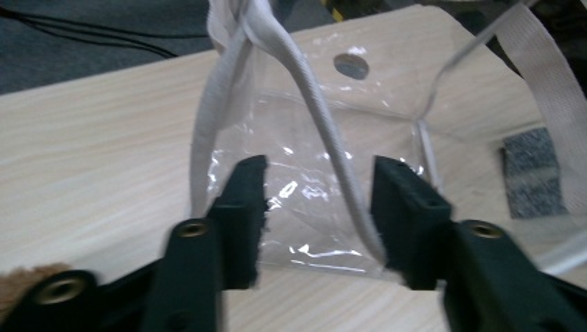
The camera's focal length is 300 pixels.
Figure out whether pixel x=134, y=262 or pixel x=402, y=215 is nearer the camera. Use a full sentence. -> Looking at pixel x=402, y=215 and pixel x=134, y=262, what sits nearer the lens is pixel x=402, y=215.
Pixel x=136, y=181 vs pixel x=123, y=90, which is nearer the lens? Use a full sentence. -> Of pixel x=136, y=181 and pixel x=123, y=90, the camera is closer to pixel x=136, y=181.
Can you see whether pixel x=141, y=177 or pixel x=206, y=33 is farther from the camera? Use a full sentence. -> Given pixel x=141, y=177 and pixel x=206, y=33, the farther one from the lens is pixel x=206, y=33.
Say the depth of pixel x=187, y=139. Use a full sentence. -> The distance from the camera to pixel x=187, y=139 is 31 cm.
How far apart are pixel x=123, y=90 and pixel x=402, y=215 in real space, point to point? Use a full sentence. -> Pixel x=123, y=90 and pixel x=402, y=215 are 34 cm apart.
